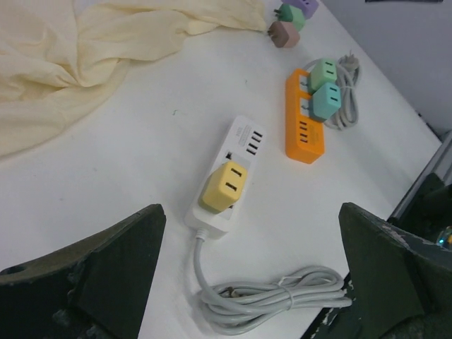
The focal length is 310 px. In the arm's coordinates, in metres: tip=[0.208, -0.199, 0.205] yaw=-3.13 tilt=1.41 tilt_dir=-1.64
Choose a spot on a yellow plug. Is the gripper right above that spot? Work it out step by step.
Yellow plug: pixel (225, 186)
Going straight down, the gripper lands at: (170, 276)
Offset right in the picture ≈ 0.028 m
Offset up in the picture ≈ 0.072 m
Picture right, in the arm's axes = (cos(yaw), sin(yaw)) = (cos(-3.13), sin(-3.13)) = (-1.000, -0.012)
Picture up, in the arm's axes = (-sin(yaw), cos(yaw)) = (0.012, -1.000)
Move = offset right × picture right + offset up × picture up = 0.028 × (-1.000, -0.012) + 0.072 × (0.012, -1.000) = (-0.027, -0.072) m
New position = tip + move = (0.208, -0.199) + (-0.027, -0.072) = (0.181, -0.271) m
Distance to move = √((-0.027)² + (-0.072)²) = 0.077 m
Lined up (within 0.02 m)? 0.077 ≥ 0.02, so no
